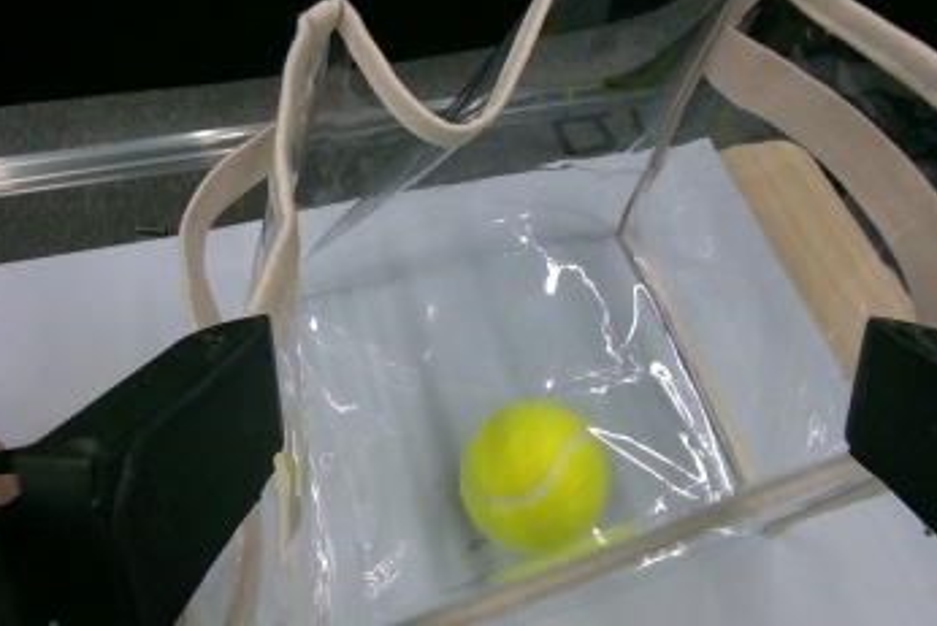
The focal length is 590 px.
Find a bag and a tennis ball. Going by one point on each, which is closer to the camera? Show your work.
Bag: at (616, 231), depth ≈ 40.2 cm
Tennis ball: at (532, 467), depth ≈ 25.4 cm
Compare the depths: 25.4 < 40.2
Closer to the camera: tennis ball
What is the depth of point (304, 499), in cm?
30.5
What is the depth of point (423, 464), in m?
0.319
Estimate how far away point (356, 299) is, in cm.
36.1
